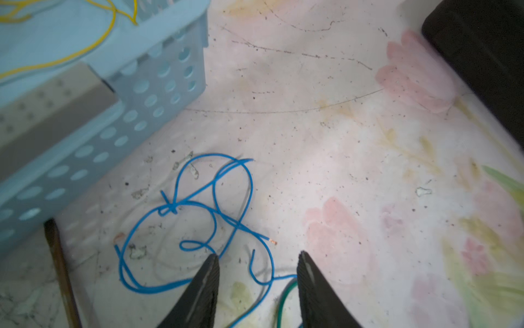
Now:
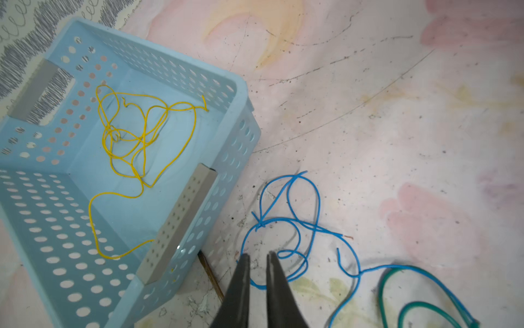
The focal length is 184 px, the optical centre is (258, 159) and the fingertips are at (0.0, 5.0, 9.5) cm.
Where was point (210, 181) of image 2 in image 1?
[98, 105]
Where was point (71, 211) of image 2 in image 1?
out of view
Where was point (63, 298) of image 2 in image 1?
out of view
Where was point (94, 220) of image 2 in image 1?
out of view
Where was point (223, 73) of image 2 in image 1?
out of view
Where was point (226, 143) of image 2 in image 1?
[147, 60]
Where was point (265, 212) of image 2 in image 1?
[180, 192]
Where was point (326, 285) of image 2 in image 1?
[228, 289]
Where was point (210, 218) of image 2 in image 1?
[85, 172]
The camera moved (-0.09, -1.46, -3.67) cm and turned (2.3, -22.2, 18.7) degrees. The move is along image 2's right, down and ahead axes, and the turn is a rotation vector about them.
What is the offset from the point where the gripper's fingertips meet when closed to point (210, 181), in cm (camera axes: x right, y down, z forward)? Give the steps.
Match in image 1: (98, 105)
Lens distortion: small, but non-square pixels can throw off triangulation
Depth by eye ≈ 13.0 cm
Right of the camera ≈ -3.4 cm
Down from the camera ≈ 1.4 cm
From the fingertips = (right, down, depth) − fingertips = (-3.4, 1.4, 13.0) − (0.0, 5.0, 9.5) = (-3.4, -3.6, 3.5) cm
Between the fingers? no
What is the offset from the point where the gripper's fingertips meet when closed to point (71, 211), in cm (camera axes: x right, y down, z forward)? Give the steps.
Match in image 1: out of view, so can't triangulate
Depth by eye ≈ 22.6 cm
Right of the camera ≈ -23.0 cm
Down from the camera ≈ 6.0 cm
From the fingertips = (right, down, depth) − fingertips = (-23.0, 6.0, 22.6) − (0.0, 5.0, 9.5) = (-23.0, 1.0, 13.1) cm
Between the fingers? no
